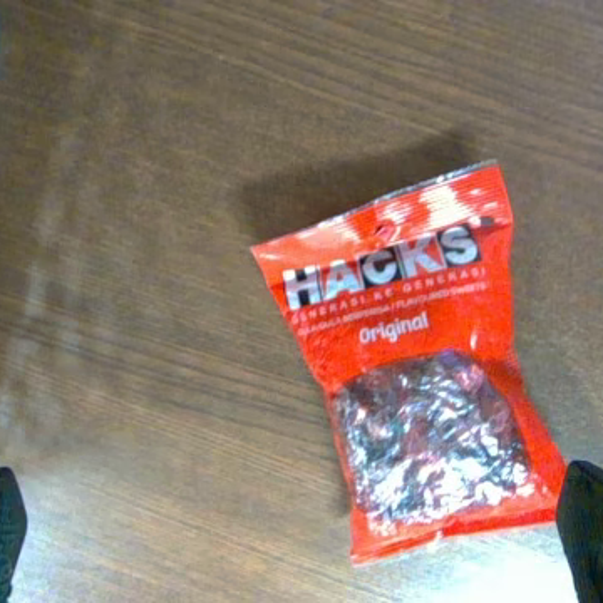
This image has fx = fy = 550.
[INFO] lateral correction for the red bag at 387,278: Right.
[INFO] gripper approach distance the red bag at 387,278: 15.2cm.
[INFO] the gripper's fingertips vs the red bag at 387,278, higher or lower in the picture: Lower.
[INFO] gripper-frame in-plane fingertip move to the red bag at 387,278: Right: 4.2cm, down: 2.5cm.
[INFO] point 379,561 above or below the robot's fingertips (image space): Below.
